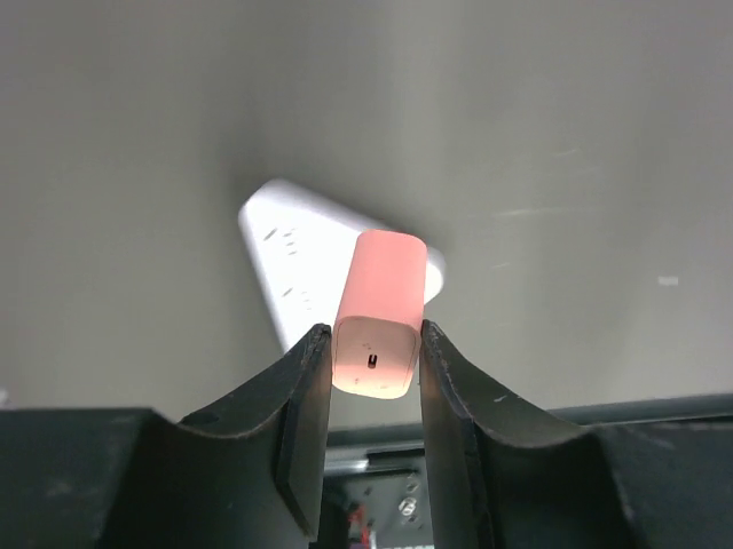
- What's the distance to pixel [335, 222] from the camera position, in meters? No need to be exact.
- The depth is 0.28 meters.
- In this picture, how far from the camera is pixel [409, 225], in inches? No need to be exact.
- Its depth is about 13 inches.
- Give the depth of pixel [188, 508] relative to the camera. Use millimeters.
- 30 millimeters from the camera.
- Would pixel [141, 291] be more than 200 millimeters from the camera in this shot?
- yep
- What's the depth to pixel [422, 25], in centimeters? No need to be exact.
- I'd say 27 centimeters.
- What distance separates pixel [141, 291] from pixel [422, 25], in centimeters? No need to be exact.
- roughly 27 centimeters
